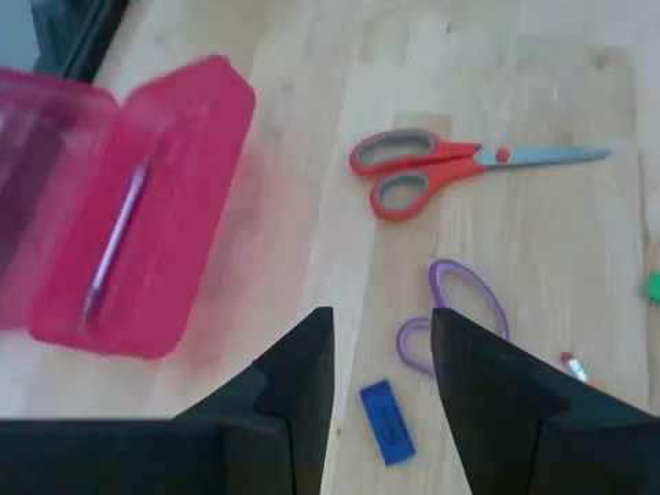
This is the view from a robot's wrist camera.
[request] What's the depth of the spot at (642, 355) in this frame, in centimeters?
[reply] It's about 27.5cm away.
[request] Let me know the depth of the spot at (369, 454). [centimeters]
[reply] It's about 28.1cm away.
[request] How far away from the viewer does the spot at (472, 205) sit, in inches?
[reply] Estimated at 13.0in.
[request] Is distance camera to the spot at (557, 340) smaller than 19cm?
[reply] Nope.
